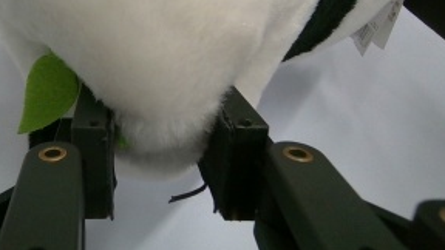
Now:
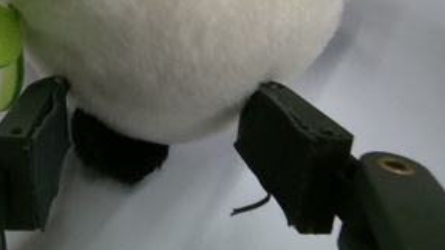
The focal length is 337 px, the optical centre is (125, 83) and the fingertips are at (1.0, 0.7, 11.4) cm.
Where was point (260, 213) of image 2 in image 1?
[193, 201]
